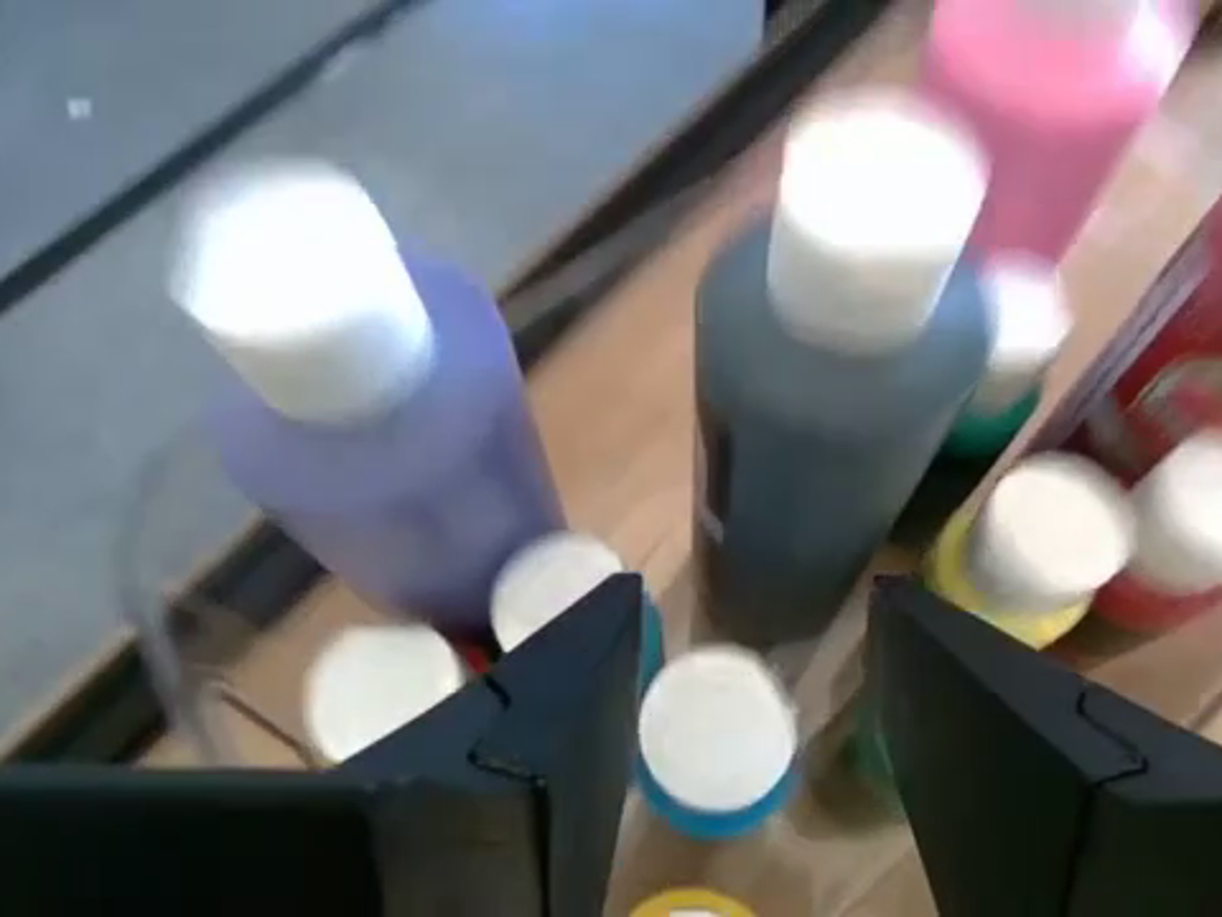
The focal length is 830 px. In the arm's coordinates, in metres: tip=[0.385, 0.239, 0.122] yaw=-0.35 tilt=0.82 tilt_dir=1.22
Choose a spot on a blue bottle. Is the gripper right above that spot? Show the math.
Blue bottle: at (711, 739)
Where the gripper would land: (737, 675)
Error right in the image ≈ -0.005 m
Error up in the image ≈ -0.010 m
Image right, in the arm's axes = (cos(yaw), sin(yaw)) = (cos(-0.35), sin(-0.35)) = (0.939, -0.343)
Image up, in the arm's axes = (-sin(yaw), cos(yaw)) = (0.343, 0.939)
Move = error right × image right + error up × image up = -0.005 × (0.939, -0.343) + (-0.010) × (0.343, 0.939) = (-0.008, -0.008) m
Goal = tip + move = (0.385, 0.239) + (-0.008, -0.008) = (0.377, 0.231) m
Distance to move = √((-0.008)² + (-0.008)²) = 0.011 m
Lined up (within 0.02 m)? 0.011 < 0.02, so yes
